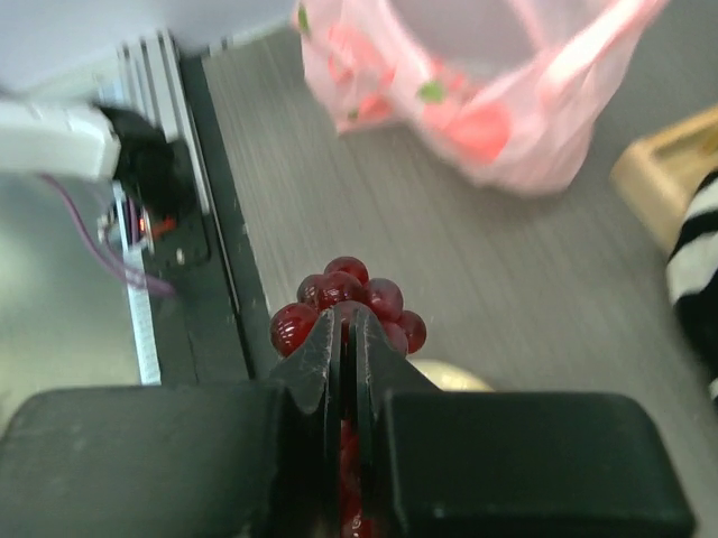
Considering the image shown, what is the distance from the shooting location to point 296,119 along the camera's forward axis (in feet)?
1.981

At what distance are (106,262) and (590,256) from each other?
59.6cm

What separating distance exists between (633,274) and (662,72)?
10.54 inches

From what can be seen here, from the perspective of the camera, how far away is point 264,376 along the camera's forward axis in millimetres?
504

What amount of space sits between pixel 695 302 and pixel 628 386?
0.340 feet

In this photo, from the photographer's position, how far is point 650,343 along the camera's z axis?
0.441 m

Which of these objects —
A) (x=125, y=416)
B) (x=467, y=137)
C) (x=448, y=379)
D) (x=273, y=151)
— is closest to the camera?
(x=125, y=416)

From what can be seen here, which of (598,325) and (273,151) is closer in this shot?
(598,325)

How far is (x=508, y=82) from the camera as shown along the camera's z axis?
0.299 metres

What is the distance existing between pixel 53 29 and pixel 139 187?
0.362 metres

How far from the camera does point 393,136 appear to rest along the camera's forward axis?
22.41 inches

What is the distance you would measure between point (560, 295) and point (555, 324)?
0.033 metres

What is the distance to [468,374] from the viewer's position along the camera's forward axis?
454 mm

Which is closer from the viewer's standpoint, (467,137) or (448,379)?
(467,137)

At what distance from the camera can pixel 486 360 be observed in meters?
0.462

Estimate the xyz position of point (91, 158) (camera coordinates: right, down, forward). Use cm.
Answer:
(-26.7, -10.9, 43.1)

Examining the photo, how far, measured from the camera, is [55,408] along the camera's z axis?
0.039 meters

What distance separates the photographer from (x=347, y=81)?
18.97 inches

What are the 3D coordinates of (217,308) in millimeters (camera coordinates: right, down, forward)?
(-173, 49, 530)

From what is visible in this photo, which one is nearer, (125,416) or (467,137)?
(125,416)

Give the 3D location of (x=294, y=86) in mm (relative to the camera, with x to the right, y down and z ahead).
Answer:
(-94, -259, 624)

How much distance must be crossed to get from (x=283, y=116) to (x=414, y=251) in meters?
0.275

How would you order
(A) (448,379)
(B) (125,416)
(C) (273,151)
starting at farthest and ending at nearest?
1. (C) (273,151)
2. (A) (448,379)
3. (B) (125,416)
